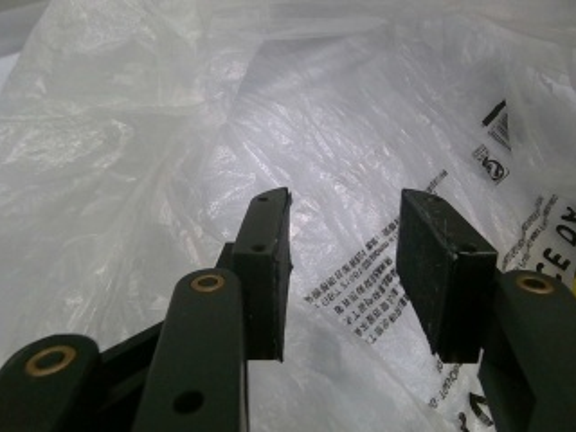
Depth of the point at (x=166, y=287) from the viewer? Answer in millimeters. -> About 127 mm.
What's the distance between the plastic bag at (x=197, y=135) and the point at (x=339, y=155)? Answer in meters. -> About 0.062 m.
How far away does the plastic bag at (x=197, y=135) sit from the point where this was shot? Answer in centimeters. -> About 15.3 cm.
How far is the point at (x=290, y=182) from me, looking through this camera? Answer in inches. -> About 6.2 in.
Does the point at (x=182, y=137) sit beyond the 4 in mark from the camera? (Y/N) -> Y.
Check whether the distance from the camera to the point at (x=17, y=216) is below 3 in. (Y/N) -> N.
